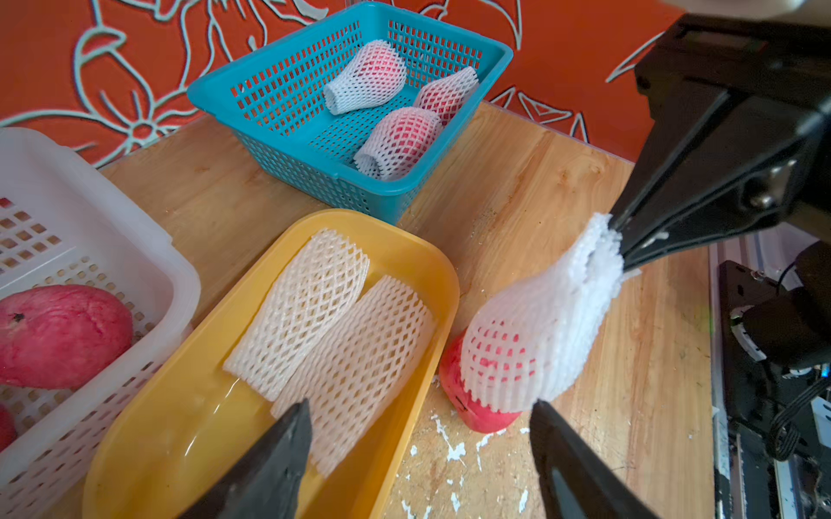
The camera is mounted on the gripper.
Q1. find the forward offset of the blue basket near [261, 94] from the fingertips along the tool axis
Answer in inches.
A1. 13.6

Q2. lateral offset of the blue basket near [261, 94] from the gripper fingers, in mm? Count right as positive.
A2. -199

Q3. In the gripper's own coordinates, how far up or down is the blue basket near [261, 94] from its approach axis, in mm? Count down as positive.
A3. -87

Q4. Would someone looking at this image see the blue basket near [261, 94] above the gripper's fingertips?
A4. Yep.

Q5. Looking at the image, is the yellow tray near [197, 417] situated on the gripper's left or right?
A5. left

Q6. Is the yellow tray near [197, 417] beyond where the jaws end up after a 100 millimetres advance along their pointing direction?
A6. Nope.

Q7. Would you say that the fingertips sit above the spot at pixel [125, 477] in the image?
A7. Yep.

